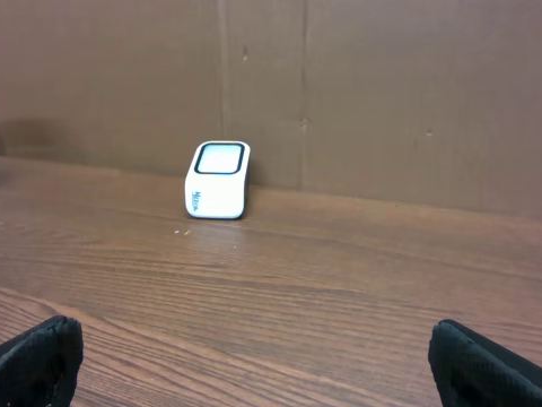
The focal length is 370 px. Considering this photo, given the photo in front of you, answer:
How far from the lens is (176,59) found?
0.636m

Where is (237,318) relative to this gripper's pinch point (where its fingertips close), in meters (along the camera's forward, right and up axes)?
(0.270, -0.029, -0.080)

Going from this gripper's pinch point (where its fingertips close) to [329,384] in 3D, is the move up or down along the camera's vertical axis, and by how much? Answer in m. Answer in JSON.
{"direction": "down", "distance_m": 0.111}

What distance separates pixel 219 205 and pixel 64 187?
34.8cm

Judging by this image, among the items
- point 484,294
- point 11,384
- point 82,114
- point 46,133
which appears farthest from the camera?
point 46,133

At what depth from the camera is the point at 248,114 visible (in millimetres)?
634

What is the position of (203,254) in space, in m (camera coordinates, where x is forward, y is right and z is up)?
(0.467, -0.086, -0.066)

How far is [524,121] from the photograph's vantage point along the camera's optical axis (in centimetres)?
50.5

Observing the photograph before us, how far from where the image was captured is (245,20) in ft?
1.871

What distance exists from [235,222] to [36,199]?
370mm

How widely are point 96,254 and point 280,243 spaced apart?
242 mm

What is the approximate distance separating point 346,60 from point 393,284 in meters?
0.331

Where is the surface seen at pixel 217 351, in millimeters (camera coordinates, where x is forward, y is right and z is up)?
(326, -48, -132)

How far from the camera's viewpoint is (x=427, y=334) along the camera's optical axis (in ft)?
1.133

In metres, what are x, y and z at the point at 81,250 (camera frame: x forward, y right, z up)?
(0.476, -0.252, -0.062)

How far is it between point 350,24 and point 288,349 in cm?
44.4

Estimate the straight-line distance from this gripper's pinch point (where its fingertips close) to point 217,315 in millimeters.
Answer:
287

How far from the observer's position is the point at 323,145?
0.612 metres

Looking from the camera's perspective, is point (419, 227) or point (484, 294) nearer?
point (484, 294)

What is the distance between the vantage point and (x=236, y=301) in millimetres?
388

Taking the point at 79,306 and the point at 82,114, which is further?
the point at 82,114

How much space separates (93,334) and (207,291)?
11.9 cm

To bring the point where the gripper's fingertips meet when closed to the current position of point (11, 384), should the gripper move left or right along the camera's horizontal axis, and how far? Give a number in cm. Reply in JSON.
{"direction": "left", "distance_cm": 4.6}

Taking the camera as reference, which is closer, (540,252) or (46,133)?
(540,252)

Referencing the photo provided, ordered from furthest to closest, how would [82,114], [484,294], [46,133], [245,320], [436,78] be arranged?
[46,133] > [82,114] > [436,78] > [484,294] > [245,320]

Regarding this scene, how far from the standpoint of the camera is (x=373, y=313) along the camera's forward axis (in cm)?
37.0

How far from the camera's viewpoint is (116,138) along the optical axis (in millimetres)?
755
